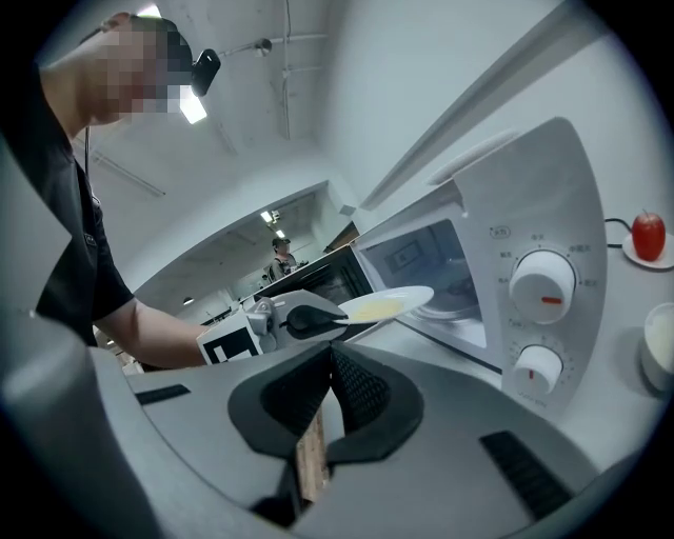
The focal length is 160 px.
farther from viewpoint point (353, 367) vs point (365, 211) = point (365, 211)
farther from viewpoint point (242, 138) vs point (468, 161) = point (242, 138)
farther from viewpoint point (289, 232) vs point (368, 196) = point (289, 232)
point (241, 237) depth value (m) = 4.60
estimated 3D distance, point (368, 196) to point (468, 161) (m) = 2.16
